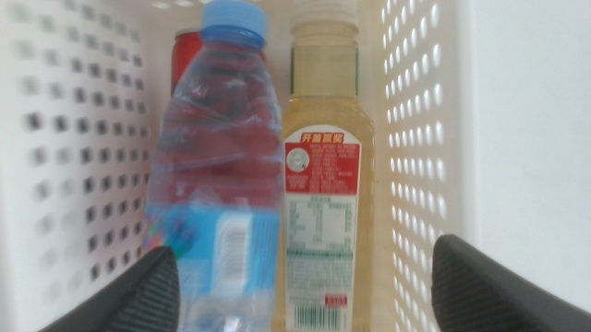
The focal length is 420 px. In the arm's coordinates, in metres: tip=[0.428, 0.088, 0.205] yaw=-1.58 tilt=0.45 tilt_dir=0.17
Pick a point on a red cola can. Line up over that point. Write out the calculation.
Red cola can: pixel (189, 55)
Where the gripper would land: (324, 230)
Offset right in the picture ≈ -0.066 m
Offset up in the picture ≈ 0.096 m
Picture right, in the arm's axes = (cos(yaw), sin(yaw)) = (cos(-1.58), sin(-1.58)) = (-0.009, -1.000)
Picture up, in the arm's axes = (-sin(yaw), cos(yaw)) = (1.000, -0.009)
Move = offset right × picture right + offset up × picture up = -0.066 × (-0.009, -1.000) + 0.096 × (1.000, -0.009) = (0.097, 0.065) m
Target = tip + move = (0.428, 0.088) + (0.097, 0.065) = (0.525, 0.153) m
Length of the move = √(0.097² + 0.065²) = 0.117 m
Lined up to begin with (within 0.02 m)? 0.117 ≥ 0.02, so no
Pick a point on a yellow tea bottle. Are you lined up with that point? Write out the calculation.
Yellow tea bottle: pixel (325, 184)
Where the gripper would land: (324, 230)
Offset right in the picture ≈ 0.003 m
Offset up in the picture ≈ 0.025 m
Picture right, in the arm's axes = (cos(yaw), sin(yaw)) = (cos(-1.58), sin(-1.58)) = (-0.009, -1.000)
Picture up, in the arm's axes = (-sin(yaw), cos(yaw)) = (1.000, -0.009)
Move = offset right × picture right + offset up × picture up = 0.003 × (-0.009, -1.000) + 0.025 × (1.000, -0.009) = (0.025, -0.003) m
Target = tip + move = (0.428, 0.088) + (0.025, -0.003) = (0.453, 0.085) m
Length of the move = √(0.025² + (-0.003)²) = 0.025 m
Lined up (within 0.02 m)? 0.025 ≥ 0.02, so no
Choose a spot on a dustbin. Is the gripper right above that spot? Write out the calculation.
Dustbin: pixel (420, 138)
Where the gripper would land: (324, 230)
Offset right in the picture ≈ 0.054 m
Offset up in the picture ≈ 0.046 m
Picture right, in the arm's axes = (cos(yaw), sin(yaw)) = (cos(-1.58), sin(-1.58)) = (-0.009, -1.000)
Picture up, in the arm's axes = (-sin(yaw), cos(yaw)) = (1.000, -0.009)
Move = offset right × picture right + offset up × picture up = 0.054 × (-0.009, -1.000) + 0.046 × (1.000, -0.009) = (0.046, -0.054) m
Target = tip + move = (0.428, 0.088) + (0.046, -0.054) = (0.474, 0.034) m
Length of the move = √(0.046² + (-0.054)²) = 0.071 m
Lined up (within 0.02 m)? 0.071 ≥ 0.02, so no
